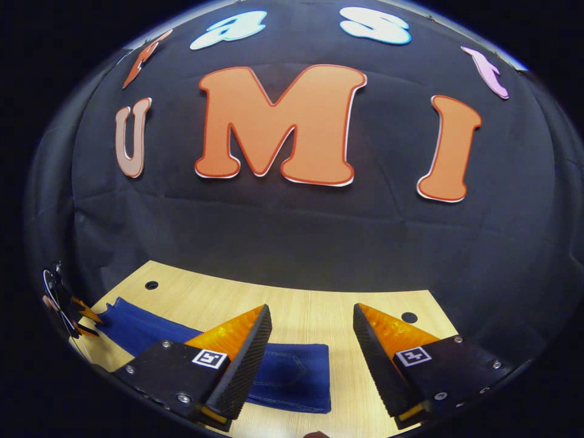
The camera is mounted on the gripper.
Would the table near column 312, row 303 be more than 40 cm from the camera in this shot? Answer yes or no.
Yes
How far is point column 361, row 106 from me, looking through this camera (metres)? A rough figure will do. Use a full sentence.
In this image, the depth of point column 361, row 106 is roughly 0.33 m.
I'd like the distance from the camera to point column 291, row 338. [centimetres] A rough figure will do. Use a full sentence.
From the viewpoint of this photo, point column 291, row 338 is 42 cm away.
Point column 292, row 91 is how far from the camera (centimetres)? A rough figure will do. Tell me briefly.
The depth of point column 292, row 91 is 34 cm.
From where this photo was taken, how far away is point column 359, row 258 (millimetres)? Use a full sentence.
From the lens, point column 359, row 258 is about 533 mm away.
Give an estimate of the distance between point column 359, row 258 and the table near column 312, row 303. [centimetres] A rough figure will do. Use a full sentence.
A straight line from point column 359, row 258 to the table near column 312, row 303 would be 22 cm long.
